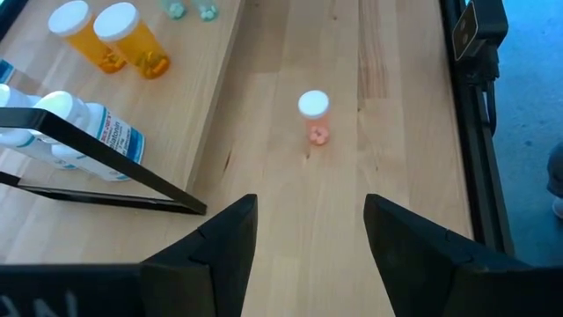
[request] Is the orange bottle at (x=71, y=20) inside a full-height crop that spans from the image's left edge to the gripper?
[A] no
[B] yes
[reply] [B] yes
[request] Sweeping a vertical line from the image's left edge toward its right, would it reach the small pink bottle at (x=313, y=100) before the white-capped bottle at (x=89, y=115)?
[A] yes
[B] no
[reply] [B] no
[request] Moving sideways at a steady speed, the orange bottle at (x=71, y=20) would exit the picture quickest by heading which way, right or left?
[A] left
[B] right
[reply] [A] left
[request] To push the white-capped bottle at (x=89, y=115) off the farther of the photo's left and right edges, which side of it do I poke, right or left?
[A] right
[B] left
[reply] [B] left
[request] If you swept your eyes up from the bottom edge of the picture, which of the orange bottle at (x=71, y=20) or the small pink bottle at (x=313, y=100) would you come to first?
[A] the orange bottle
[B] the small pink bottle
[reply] [B] the small pink bottle
